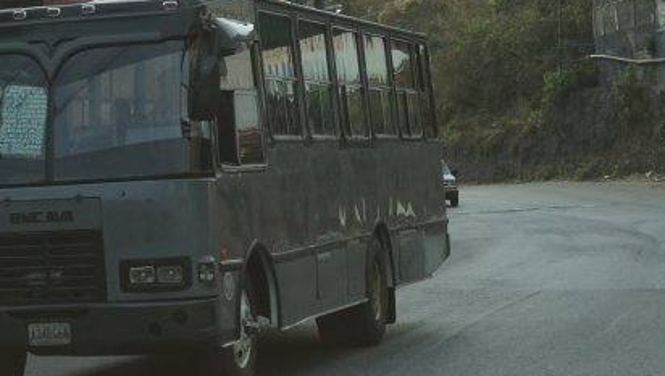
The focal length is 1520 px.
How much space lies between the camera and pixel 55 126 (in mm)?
10580

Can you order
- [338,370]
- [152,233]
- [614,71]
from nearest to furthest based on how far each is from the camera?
[152,233], [338,370], [614,71]

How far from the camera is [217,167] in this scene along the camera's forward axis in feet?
35.0

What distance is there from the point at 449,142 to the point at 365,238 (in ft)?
202

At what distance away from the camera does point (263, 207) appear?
11656mm

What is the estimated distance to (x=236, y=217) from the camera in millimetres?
10940

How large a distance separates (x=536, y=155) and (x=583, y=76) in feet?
13.8

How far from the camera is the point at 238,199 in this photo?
434 inches

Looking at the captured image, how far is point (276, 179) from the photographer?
12055 mm

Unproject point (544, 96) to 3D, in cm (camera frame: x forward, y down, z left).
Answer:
(7061, -425, -979)

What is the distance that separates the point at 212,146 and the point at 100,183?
0.83m

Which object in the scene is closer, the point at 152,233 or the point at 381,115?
the point at 152,233

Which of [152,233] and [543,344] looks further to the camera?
[543,344]

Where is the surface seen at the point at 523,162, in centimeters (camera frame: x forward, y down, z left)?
(7018, -119, -877)

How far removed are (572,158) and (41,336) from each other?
2288 inches

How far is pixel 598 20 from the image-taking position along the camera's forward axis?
221ft

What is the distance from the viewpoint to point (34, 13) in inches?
425

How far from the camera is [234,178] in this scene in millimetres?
10999

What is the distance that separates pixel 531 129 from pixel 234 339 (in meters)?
60.5

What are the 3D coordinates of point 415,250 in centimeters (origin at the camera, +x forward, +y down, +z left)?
(1669, 69, -91)

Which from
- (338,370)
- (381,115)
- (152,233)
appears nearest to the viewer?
(152,233)

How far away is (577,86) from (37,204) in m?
59.5

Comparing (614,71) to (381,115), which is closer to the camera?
(381,115)
